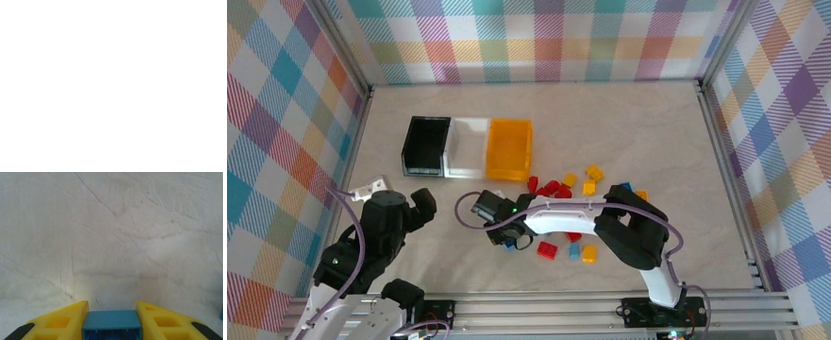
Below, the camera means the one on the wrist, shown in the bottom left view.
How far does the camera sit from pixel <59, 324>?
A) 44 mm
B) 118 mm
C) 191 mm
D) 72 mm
D
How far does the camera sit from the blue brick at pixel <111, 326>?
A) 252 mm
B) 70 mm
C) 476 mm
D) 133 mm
B
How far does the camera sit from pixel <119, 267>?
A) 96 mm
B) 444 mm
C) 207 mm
A
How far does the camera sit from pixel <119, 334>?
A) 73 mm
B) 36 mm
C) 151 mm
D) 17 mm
A
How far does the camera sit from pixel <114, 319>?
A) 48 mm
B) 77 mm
B
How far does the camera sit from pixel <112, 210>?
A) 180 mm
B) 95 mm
B
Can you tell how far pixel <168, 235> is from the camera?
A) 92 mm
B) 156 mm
A
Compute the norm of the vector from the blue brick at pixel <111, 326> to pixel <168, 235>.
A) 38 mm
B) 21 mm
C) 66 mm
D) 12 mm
C
